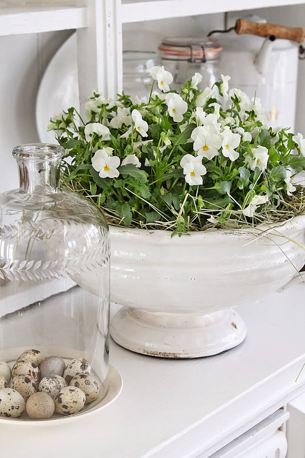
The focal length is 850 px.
Before I do anything, I need to know how wide the speckled quail egg at (69, 400) is. (Unit: millimetres) Leave out the unit. -> 28
For a 60 mm opening, is the clear glass vessel at (191, 59) narrow enough? Answer yes or no. -> No
Is the white ceramic plate at (57, 87) nearer the camera than the pedestal foot of bowl, or is it the reverse? -> pedestal foot of bowl
How wide do my fingers need to spread to hold the glass bottle neck, in millimetres? Leave out the unit. -> 41
Of the two, the speckled quail egg at (69, 400) and the clear glass vessel at (191, 59), which is closest to the camera? -> speckled quail egg
At what distance from the camera does the glass bottle neck appear, in millimetres? Leave out the unit. -> 851
Work out how long the white viola flower at (230, 144) is. (Unit: millimetres) Leave out the unit. -> 36
